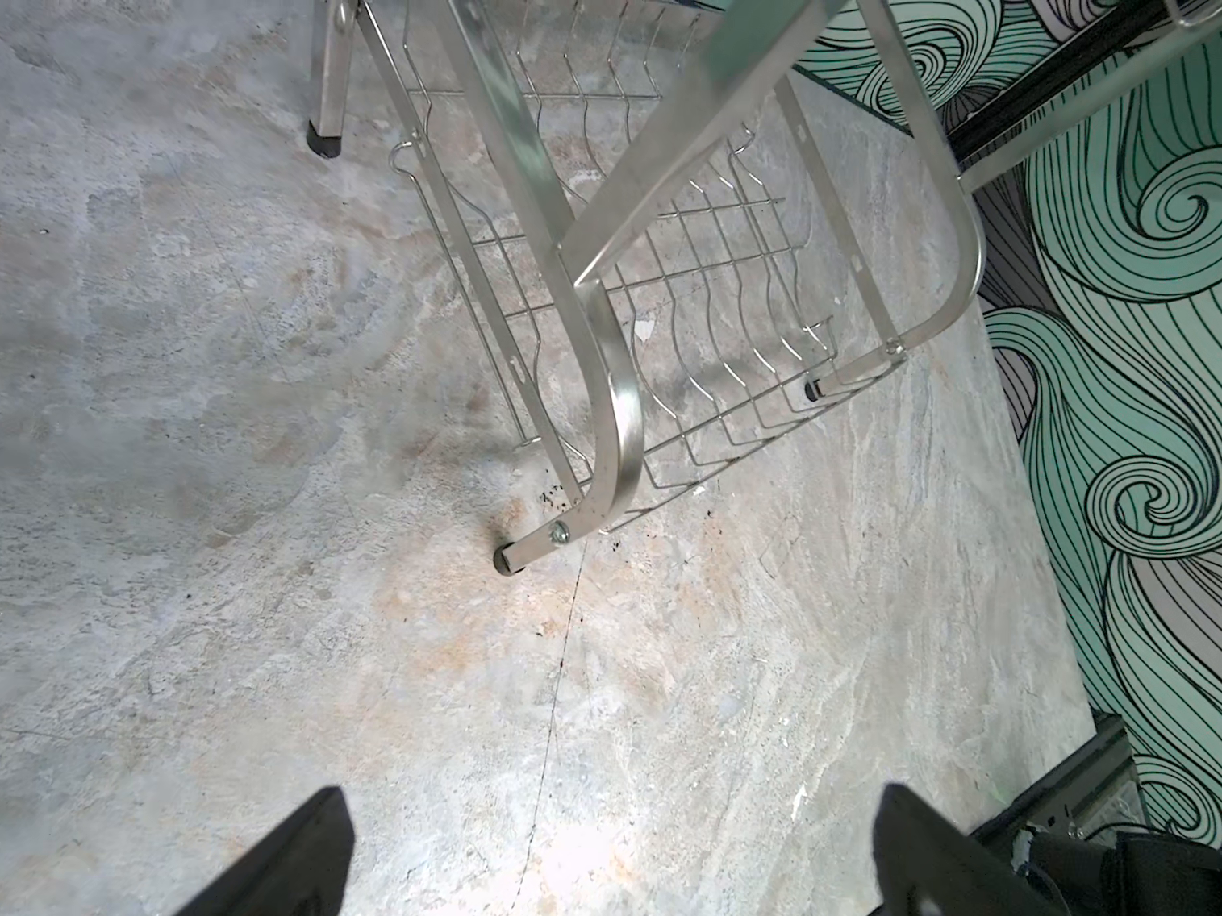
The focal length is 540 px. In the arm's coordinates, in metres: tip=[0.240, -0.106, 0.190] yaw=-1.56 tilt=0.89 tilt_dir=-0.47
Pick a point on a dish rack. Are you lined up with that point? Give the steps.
Dish rack: pixel (604, 206)
Going straight down, the gripper lands at: (404, 725)
Gap right in the image ≈ 0.003 m
Gap up in the image ≈ 0.128 m
Image right, in the arm's axes = (cos(yaw), sin(yaw)) = (cos(-1.56), sin(-1.56)) = (0.011, -1.000)
Image up, in the arm's axes = (-sin(yaw), cos(yaw)) = (1.000, 0.011)
Move = gap right × image right + gap up × image up = 0.003 × (0.011, -1.000) + 0.128 × (1.000, 0.011) = (0.128, -0.002) m
New position = tip + move = (0.240, -0.106) + (0.128, -0.002) = (0.368, -0.108) m
Distance to move = √(0.128² + (-0.002)²) = 0.128 m
Lined up (within 0.02 m)? 0.128 ≥ 0.02, so no
